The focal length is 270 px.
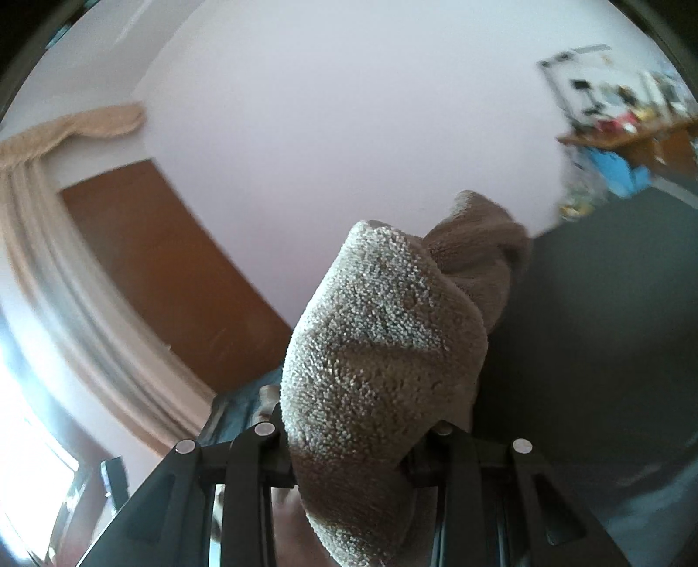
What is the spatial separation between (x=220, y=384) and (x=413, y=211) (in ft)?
4.898

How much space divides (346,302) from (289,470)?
0.189 ft

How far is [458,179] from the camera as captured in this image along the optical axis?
122.4 centimetres

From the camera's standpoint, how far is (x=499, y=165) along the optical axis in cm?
114.3

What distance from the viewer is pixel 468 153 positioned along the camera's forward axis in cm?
114.8

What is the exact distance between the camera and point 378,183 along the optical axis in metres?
1.289

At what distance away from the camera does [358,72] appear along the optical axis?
3.311 ft

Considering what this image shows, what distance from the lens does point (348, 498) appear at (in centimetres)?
7.0

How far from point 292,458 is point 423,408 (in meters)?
0.045

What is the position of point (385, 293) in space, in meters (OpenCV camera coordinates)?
(0.010, -0.003, 0.082)

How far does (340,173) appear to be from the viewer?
1.284 metres

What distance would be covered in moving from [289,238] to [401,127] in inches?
34.28

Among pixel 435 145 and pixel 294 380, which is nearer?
pixel 294 380

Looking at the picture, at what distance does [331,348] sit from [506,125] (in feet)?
5.175

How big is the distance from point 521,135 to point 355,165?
3.121ft

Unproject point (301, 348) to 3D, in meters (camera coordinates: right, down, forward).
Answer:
(-0.016, 0.014, 0.082)

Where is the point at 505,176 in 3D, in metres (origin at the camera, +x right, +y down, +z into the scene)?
(0.836, -0.696, 1.169)

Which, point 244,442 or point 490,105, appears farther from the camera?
point 490,105

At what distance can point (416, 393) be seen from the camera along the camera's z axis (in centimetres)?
7.6

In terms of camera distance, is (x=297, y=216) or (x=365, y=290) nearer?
(x=365, y=290)

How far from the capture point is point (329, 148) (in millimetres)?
1229
